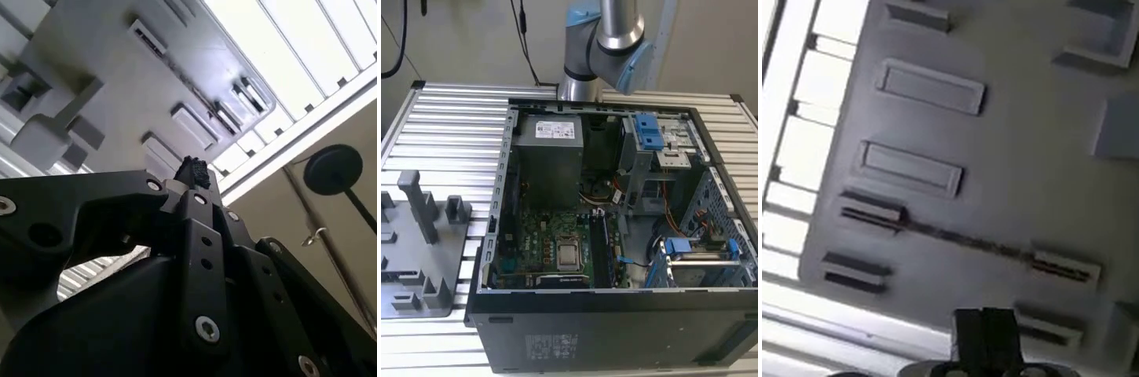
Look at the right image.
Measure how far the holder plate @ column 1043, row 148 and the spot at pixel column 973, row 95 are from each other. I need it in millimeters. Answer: roughly 49 mm
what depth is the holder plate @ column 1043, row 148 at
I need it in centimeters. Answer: roughly 34.9 cm
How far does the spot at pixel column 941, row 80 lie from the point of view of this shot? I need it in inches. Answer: roughly 13.2 in
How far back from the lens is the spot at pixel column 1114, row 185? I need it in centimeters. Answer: roughly 35.2 cm
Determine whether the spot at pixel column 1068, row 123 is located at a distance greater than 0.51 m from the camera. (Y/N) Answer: N
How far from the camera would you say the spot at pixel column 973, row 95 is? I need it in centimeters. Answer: roughly 34.0 cm
